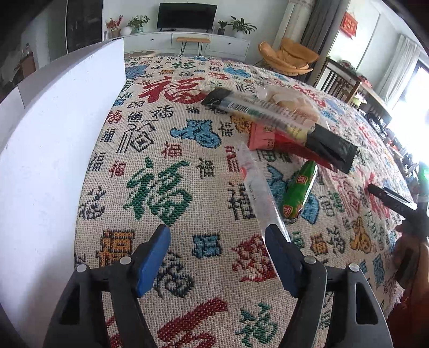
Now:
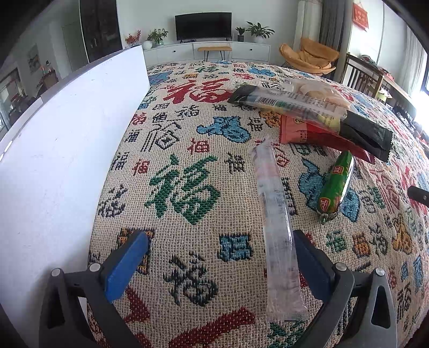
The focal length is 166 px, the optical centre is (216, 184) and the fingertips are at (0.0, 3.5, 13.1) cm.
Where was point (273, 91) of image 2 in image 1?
[246, 97]
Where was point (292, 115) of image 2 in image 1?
[262, 124]
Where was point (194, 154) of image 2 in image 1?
[168, 158]
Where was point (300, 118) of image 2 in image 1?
[269, 127]
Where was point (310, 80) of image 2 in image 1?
[284, 87]
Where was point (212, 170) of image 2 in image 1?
[184, 175]
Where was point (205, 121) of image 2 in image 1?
[178, 124]
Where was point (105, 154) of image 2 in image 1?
[83, 155]
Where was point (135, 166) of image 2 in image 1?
[111, 168]
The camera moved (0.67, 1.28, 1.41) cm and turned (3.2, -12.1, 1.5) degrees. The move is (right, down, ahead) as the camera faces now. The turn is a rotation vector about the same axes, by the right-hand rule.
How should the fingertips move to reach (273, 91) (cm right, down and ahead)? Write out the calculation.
Match in image 1: (246, 97)
Lens distortion: too large to triangulate
Depth ≈ 18.3 cm
Right of the camera ≈ 7.4 cm
Down from the camera ≈ -12.2 cm
From the fingertips = (right, down, depth) - fingertips = (7.4, -12.2, 18.3) - (0.0, 3.5, 13.1) = (7.4, -15.7, 5.2) cm
Between the fingers? no
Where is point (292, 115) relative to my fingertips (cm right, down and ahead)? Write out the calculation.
Match in image 1: (262, 124)
Lens distortion: too large to triangulate
Depth ≈ 16.2 cm
Right of the camera ≈ 8.6 cm
Down from the camera ≈ -7.8 cm
From the fingertips = (right, down, depth) - fingertips = (8.6, -7.8, 16.2) - (0.0, 3.5, 13.1) = (8.6, -11.3, 3.1) cm
Between the fingers? no
